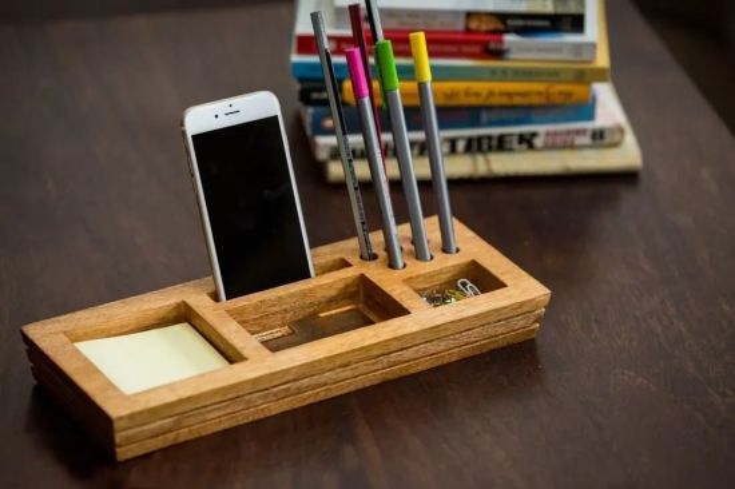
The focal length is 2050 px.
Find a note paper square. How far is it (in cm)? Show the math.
Pixel: (153, 357)
Opposite edges: (90, 360), (223, 357)
Apparent size = sqrt((223 - 90)^2 + (360 - 357)^2) = 133 px
Real size: about 8.3 cm
Distance = focal length * real size / apparent size = 2050 * 8.3 / 133 = 127.9 cm
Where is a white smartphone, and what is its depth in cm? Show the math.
Pixel: (246, 194)
Opposite edges: (227, 100), (265, 287)
Apparent size = sqrt((265 - 227)^2 + (287 - 100)^2) = 191 px
Real size: about 12.4 cm
Distance = focal length * real size / apparent size = 2050 * 12.4 / 191 = 133.1 cm
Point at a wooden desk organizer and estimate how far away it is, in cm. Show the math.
Pixel: (300, 362)
Opposite edges: (51, 390), (540, 286)
Apparent size = sqrt((540 - 51)^2 + (390 - 286)^2) = 500 px
Real size: about 31.7 cm
Distance = focal length * real size / apparent size = 2050 * 31.7 / 500 = 130.0 cm
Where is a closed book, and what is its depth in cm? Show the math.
Pixel: (464, 94)
Opposite edges: (298, 94), (590, 94)
Apparent size = 590 - 298 = 292 px
Real size: about 22.7 cm
Distance = focal length * real size / apparent size = 2050 * 22.7 / 292 = 159.4 cm
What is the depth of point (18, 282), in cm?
141.6
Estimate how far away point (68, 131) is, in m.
1.639
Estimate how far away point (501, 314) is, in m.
1.328
